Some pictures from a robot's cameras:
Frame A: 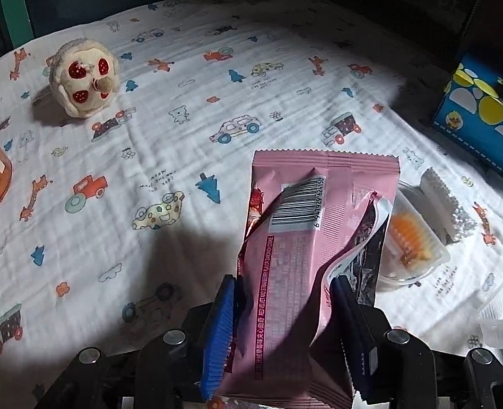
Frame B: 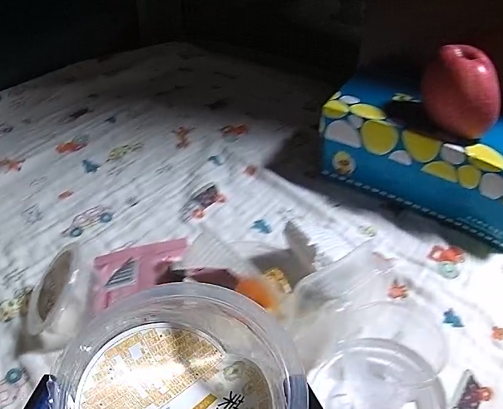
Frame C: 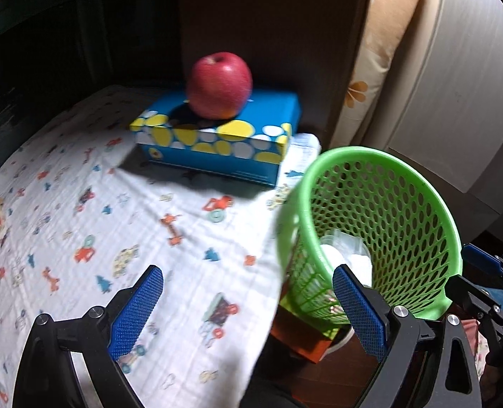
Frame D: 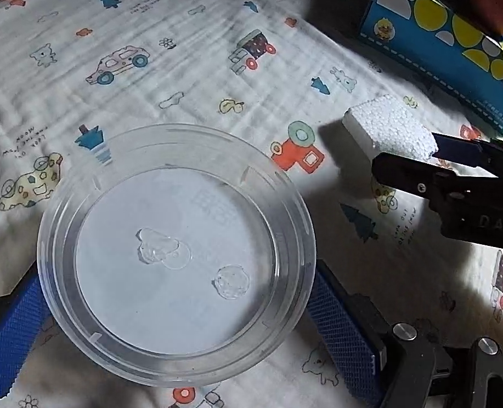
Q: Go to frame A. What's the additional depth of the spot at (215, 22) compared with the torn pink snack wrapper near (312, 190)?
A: 30.5 cm behind.
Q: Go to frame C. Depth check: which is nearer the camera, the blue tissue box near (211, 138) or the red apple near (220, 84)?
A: the red apple
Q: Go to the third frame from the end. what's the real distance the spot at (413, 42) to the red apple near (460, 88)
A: That's roughly 17.5 cm.
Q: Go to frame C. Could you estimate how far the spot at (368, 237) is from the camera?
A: It's roughly 41.5 cm from the lens.
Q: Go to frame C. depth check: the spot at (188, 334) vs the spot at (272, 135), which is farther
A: Probably the spot at (272, 135).
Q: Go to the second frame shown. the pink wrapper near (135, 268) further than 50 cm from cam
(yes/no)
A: no
